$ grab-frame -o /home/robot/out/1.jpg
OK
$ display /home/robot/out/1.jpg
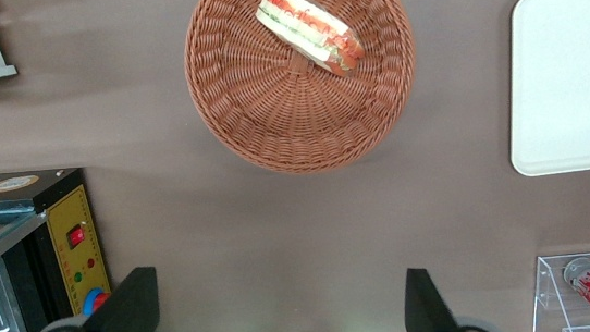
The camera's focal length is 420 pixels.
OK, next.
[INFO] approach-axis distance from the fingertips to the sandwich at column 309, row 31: 13.0in
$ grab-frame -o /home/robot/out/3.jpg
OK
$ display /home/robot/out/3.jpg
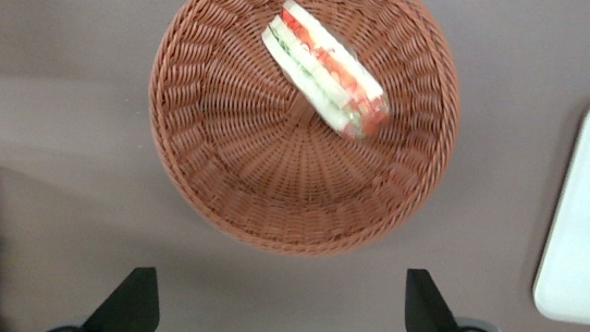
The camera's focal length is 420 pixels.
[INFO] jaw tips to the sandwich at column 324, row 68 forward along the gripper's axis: 7.5in
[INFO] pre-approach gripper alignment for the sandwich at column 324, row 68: 0.8in right / 3.1in up
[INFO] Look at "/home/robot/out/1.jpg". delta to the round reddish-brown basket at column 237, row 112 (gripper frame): 3.8in left / 0.7in up / 17.2in forward
